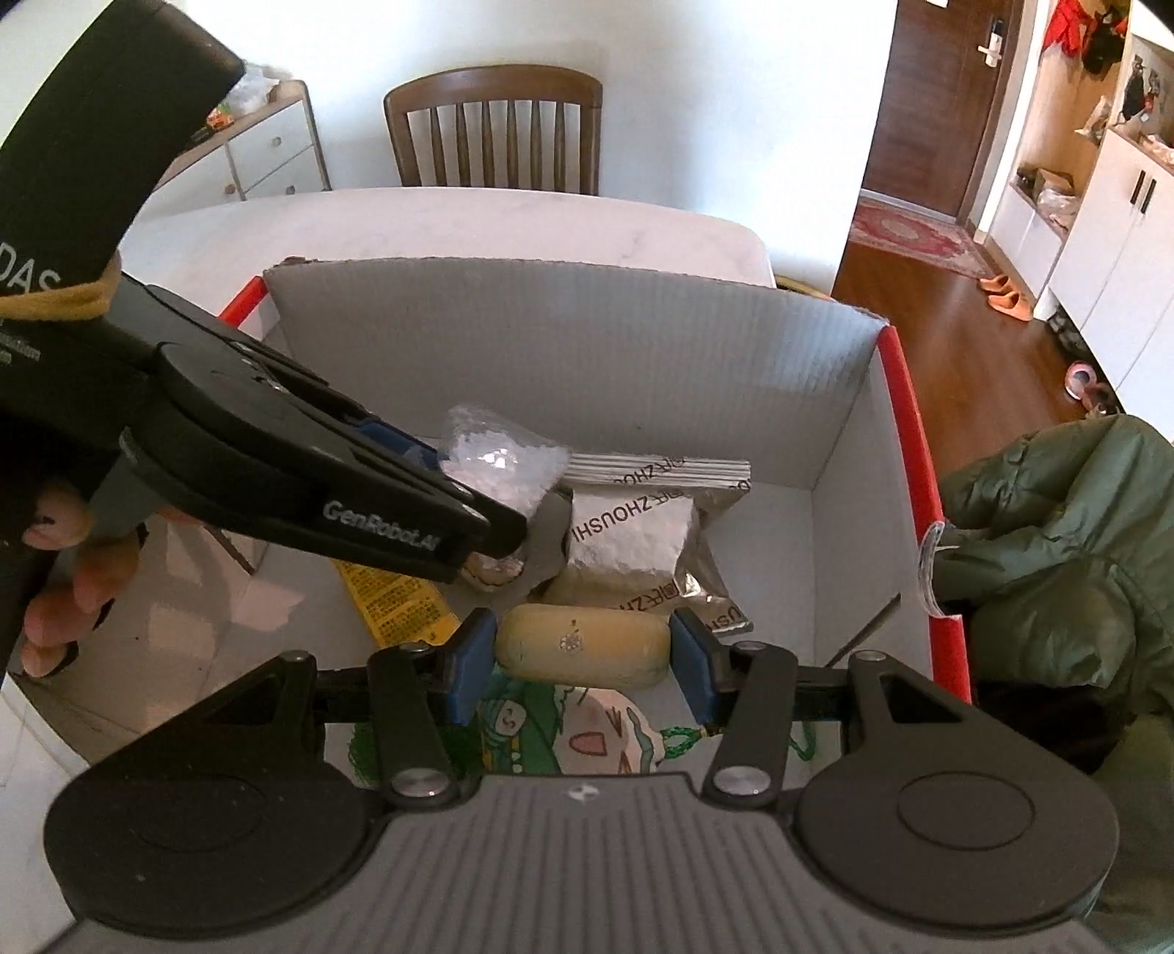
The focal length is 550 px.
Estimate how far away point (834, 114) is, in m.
0.833
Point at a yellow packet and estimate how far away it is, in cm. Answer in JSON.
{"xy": [401, 607], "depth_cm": 19.9}
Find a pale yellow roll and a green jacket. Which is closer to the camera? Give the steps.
Pale yellow roll: pixel (593, 647), depth: about 13.7 cm
Green jacket: pixel (1045, 607), depth: about 34.9 cm
Comparison: 13.7 < 34.9
Closer: pale yellow roll
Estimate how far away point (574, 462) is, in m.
0.227
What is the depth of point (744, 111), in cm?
88.7
